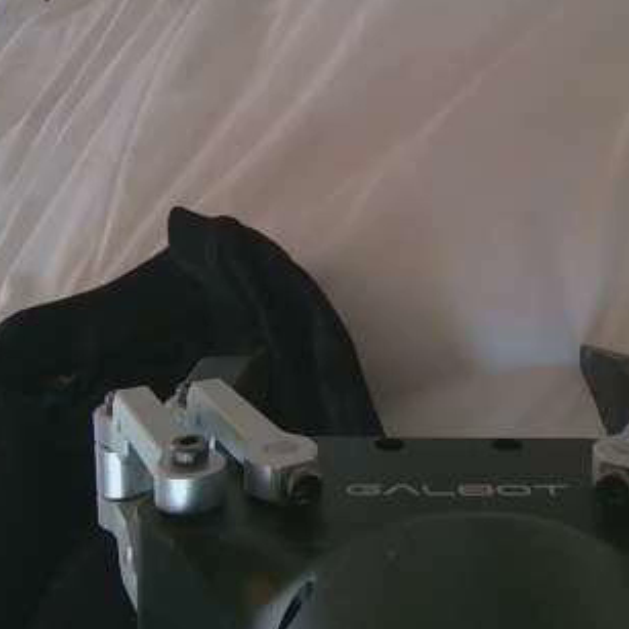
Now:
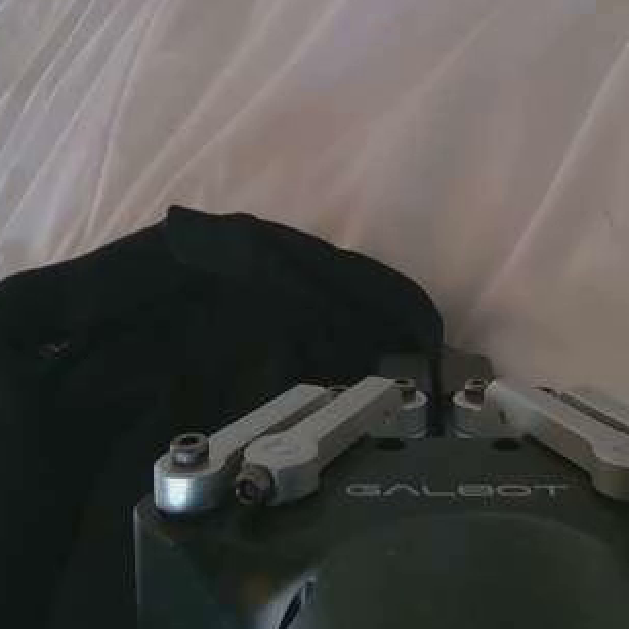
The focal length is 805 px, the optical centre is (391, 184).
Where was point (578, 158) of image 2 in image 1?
[565, 220]
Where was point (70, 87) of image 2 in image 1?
[83, 119]
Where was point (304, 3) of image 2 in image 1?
[309, 49]
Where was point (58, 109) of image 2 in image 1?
[70, 141]
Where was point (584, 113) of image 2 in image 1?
[572, 175]
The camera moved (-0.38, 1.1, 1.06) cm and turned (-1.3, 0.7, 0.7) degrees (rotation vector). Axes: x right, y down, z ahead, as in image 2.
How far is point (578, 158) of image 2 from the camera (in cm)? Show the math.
Match in image 1: (565, 220)
Lens distortion: small
Corrected for the turn = (565, 220) rotated by (1.3, -0.7, -0.7) degrees = (555, 200)
Parallax in y = 200 - 158 = 42 px
Pixels from centre = 200 - 184 = 16 px
Depth = (focal length * move down - pixels from centre * move ahead) / parallax = (805 * 1.1 - 16 * 1.06) / 42 = (885.5 - 16.96) / 42 = 868.54 / 42 = 20.7 cm
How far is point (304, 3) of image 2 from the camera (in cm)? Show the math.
Match in image 1: (309, 49)
Lens distortion: small
Corrected for the turn = (309, 49) rotated by (1.3, -0.7, -0.7) degrees = (297, 31)
Parallax in y = 31 - 3 = 28 px
Pixels from centre = 31 - 184 = -153 px
Depth = (focal length * move down - pixels from centre * move ahead) / parallax = (805 * 1.1 - (-153) * 1.06) / 28 = (885.5 - (-162.18)) / 28 = 1047.68 / 28 = 37.4 cm
